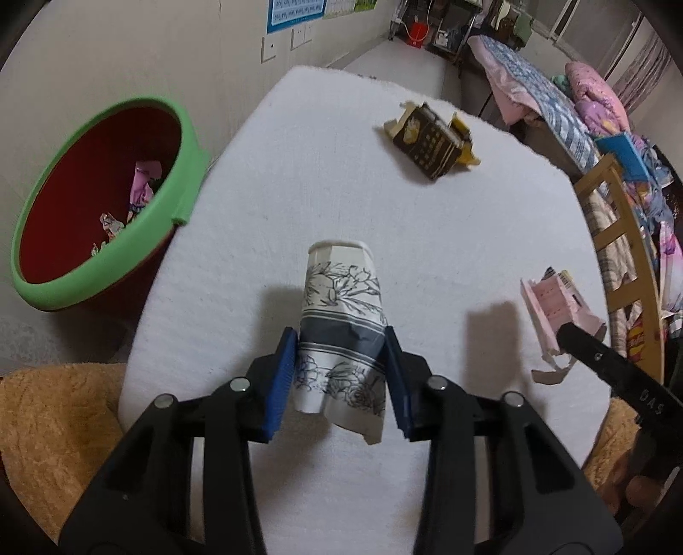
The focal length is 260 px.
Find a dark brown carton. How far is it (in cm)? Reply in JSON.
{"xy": [427, 142], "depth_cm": 22.8}
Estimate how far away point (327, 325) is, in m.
0.11
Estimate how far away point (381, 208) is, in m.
0.22
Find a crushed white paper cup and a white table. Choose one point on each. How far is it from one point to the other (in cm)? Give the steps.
Crushed white paper cup: at (341, 316), depth ≈ 11.3 cm
White table: at (298, 170), depth ≈ 21.6 cm
Difference in the image plane ≈ 11.4 cm
Depth difference = 21.6 - 11.3 = 10.3 cm
Total distance = √(difference in the image plane² + depth difference²) = √(11.4² + 10.3²) = 15.4 cm
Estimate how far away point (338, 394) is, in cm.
9.9
